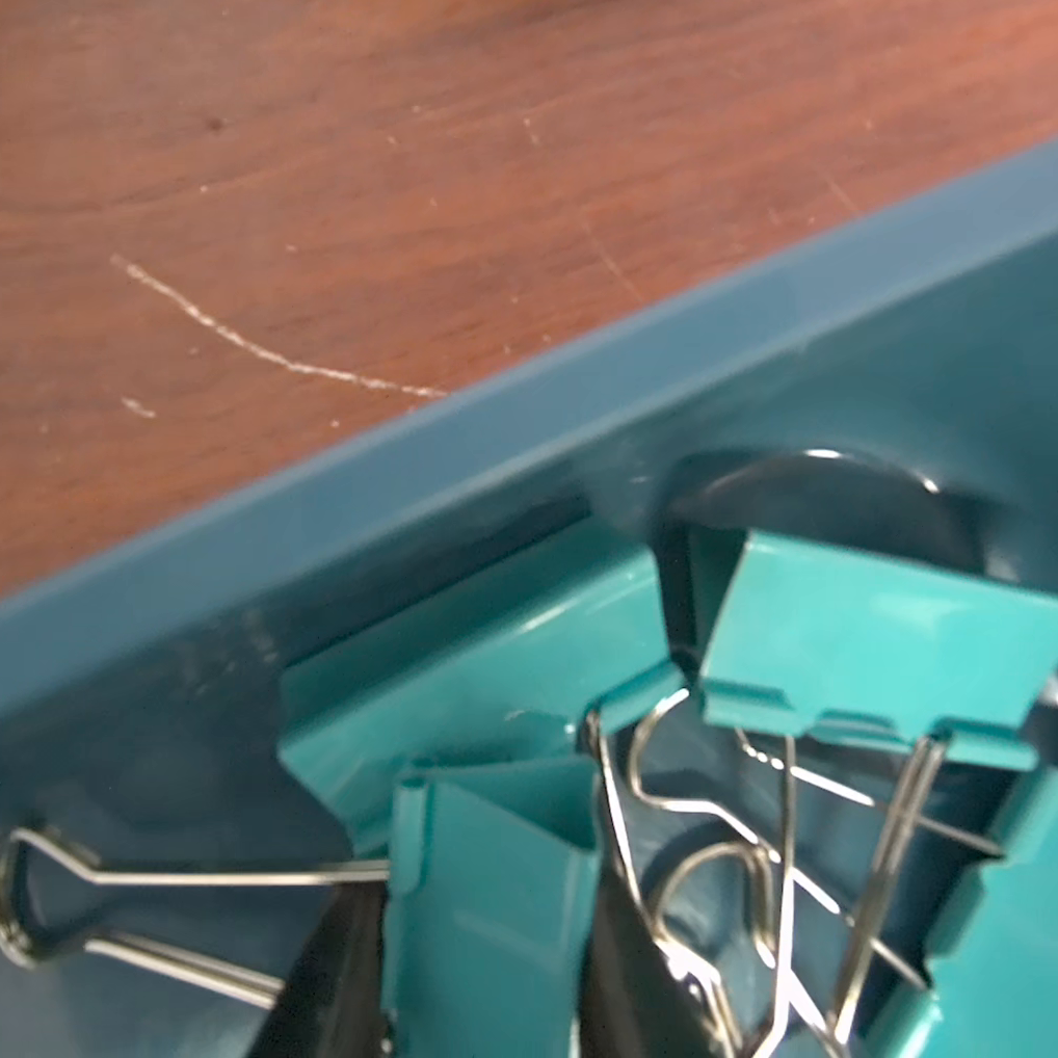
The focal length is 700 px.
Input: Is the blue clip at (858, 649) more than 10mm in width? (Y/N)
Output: Y
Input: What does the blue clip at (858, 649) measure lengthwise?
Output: approx. 53mm
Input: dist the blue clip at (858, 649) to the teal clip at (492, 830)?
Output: approx. 57mm
